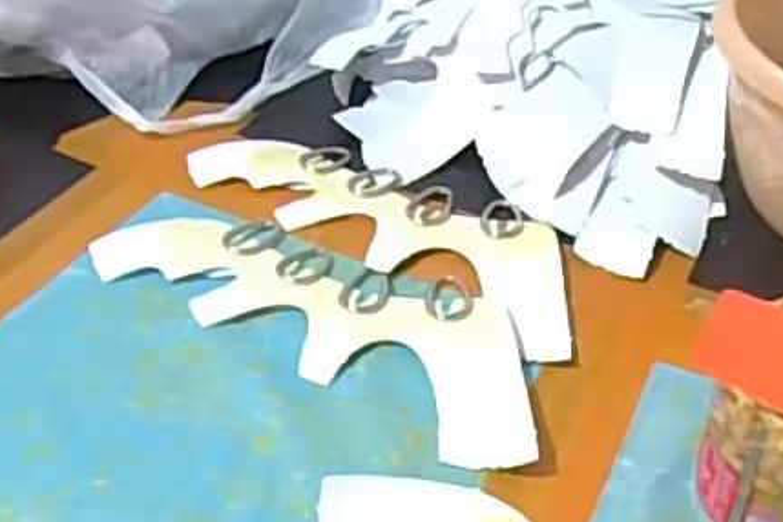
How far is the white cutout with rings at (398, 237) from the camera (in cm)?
49.5
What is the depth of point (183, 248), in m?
0.44
